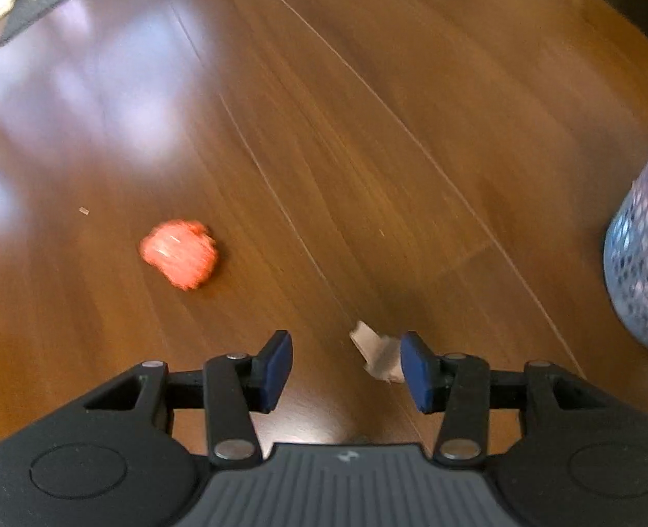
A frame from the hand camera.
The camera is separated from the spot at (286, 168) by 33.8 centimeters.
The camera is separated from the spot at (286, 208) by 32.2 centimeters.
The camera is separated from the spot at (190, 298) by 30.0 centimeters.
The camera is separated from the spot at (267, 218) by 32.0 centimeters.
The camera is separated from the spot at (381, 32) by 40.3 centimeters.
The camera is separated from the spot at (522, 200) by 30.7 centimeters.
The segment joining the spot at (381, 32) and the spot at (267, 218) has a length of 28.2 centimeters.
